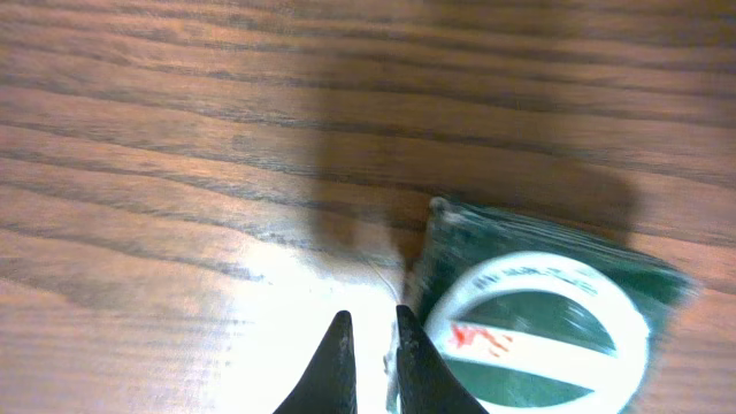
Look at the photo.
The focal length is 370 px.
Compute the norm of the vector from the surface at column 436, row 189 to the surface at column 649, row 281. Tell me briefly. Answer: About 6.0 centimeters, straight-line.
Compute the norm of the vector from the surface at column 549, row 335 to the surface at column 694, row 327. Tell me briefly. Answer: Estimated: 6.3 centimeters.
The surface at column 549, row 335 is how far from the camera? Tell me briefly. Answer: It's about 9.6 centimeters away.
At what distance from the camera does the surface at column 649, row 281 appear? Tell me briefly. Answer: It's roughly 9.5 centimeters from the lens.
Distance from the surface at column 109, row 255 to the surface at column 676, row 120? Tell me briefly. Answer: 18.1 centimeters
